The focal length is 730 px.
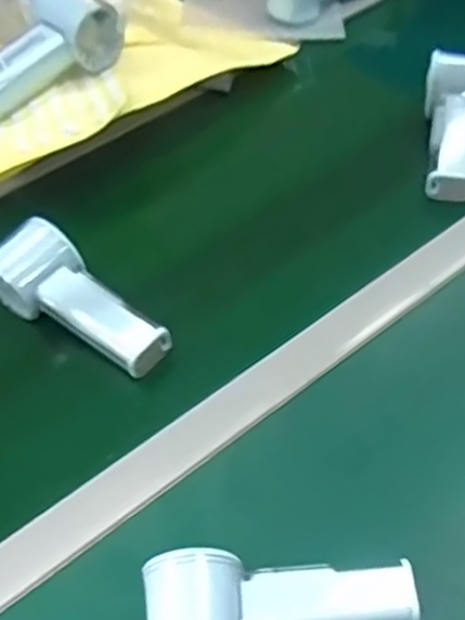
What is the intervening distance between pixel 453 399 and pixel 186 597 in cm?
23.4

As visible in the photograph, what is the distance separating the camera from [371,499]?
46.0cm

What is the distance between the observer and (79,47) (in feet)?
2.30

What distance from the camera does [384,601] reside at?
0.39 m

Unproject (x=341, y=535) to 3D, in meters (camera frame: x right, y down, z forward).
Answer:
(0.071, 0.147, 0.452)

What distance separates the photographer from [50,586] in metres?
0.44

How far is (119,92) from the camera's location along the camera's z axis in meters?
0.69

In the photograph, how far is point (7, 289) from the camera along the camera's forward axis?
59.1cm

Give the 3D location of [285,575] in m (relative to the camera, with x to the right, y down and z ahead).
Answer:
(0.031, 0.154, 0.405)

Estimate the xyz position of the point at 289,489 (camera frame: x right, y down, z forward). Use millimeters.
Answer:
(39, 122, 477)

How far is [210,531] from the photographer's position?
0.47 meters

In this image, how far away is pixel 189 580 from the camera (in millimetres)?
385

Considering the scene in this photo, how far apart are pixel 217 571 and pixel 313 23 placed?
0.66 metres

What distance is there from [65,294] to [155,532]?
0.659 feet

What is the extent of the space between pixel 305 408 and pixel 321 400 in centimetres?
1.2

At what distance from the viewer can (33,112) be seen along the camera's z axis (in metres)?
0.69
